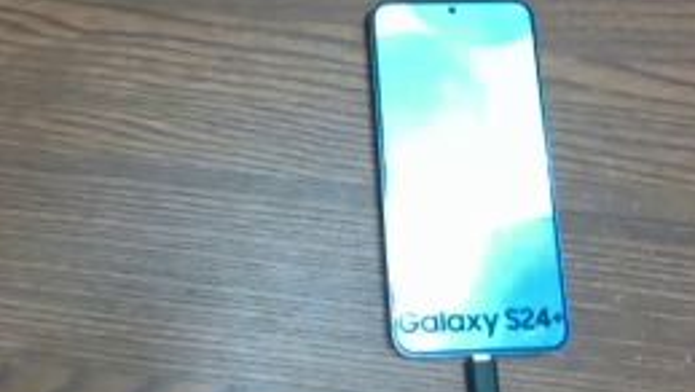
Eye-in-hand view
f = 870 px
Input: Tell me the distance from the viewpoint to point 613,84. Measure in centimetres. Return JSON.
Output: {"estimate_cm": 42.2}
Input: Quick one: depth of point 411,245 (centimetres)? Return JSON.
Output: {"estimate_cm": 38.2}
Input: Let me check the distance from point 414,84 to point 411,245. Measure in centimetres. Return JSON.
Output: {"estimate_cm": 7.2}
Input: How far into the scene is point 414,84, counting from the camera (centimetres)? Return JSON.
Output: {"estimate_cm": 39.6}
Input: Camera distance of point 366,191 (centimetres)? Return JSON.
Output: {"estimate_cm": 39.0}
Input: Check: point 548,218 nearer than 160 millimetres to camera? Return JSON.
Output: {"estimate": false}
